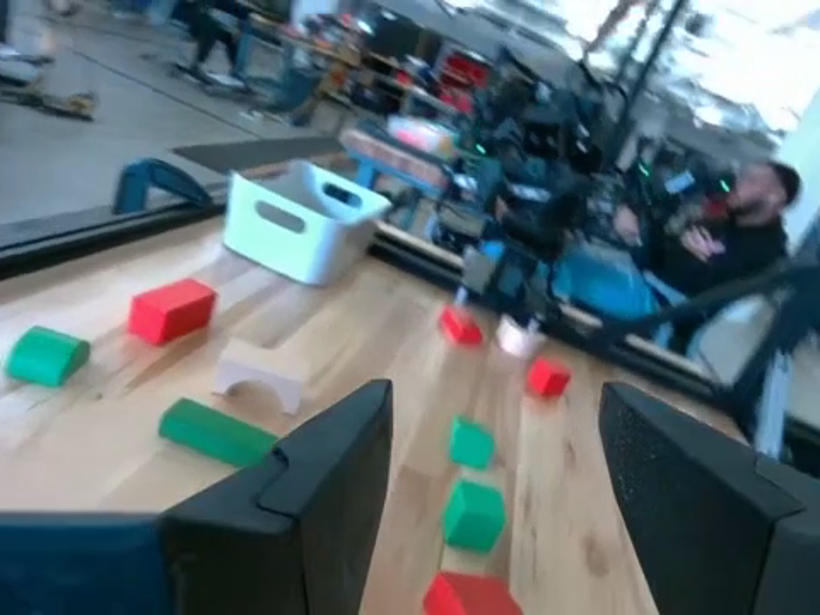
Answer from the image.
After trading the spots of the red block @ (169, 308) and the green cube @ (474, 521), which way would the red block @ (169, 308) have moved in the picture, left or right?
(a) right
(b) left
-> a
If you cut the photo in half but wanted to keep the red block @ (169, 308), which half would you keep, left or right?
(a) left
(b) right
-> a
If this photo were flipped upside down, would the red block @ (169, 308) appear below the green cube @ (474, 521)?
(a) yes
(b) no
-> a
